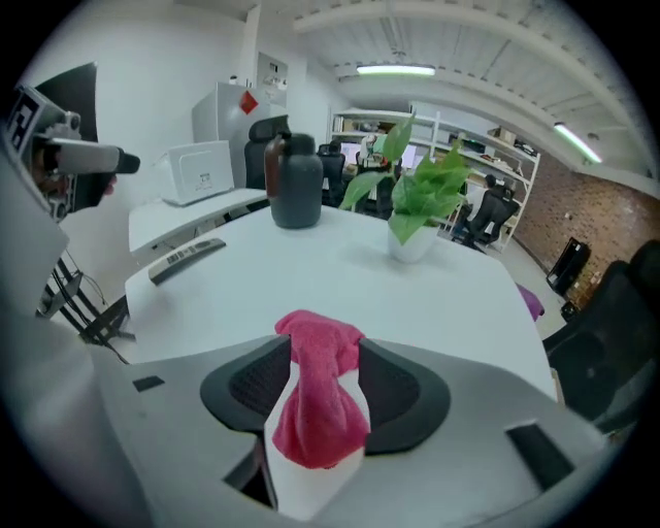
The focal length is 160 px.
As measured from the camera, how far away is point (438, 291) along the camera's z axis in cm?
23.8

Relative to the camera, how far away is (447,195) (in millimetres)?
198

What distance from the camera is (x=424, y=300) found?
0.726 ft

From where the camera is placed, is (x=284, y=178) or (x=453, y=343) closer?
(x=453, y=343)

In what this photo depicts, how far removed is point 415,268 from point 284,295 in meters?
0.251

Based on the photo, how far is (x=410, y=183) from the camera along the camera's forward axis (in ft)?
0.756

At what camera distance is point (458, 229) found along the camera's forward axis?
2044 millimetres

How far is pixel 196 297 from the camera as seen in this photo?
19.8 cm

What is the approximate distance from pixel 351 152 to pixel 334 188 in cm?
87.9

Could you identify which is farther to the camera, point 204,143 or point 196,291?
point 204,143

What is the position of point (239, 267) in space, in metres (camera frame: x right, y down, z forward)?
(-0.157, 0.012, 0.263)

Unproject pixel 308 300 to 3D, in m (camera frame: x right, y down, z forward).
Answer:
(-0.024, 0.056, 0.216)

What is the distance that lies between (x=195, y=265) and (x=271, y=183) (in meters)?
0.223

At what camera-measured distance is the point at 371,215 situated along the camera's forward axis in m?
1.849

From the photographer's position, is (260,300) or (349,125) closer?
(260,300)

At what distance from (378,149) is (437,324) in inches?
63.81

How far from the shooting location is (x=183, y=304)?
0.603 feet
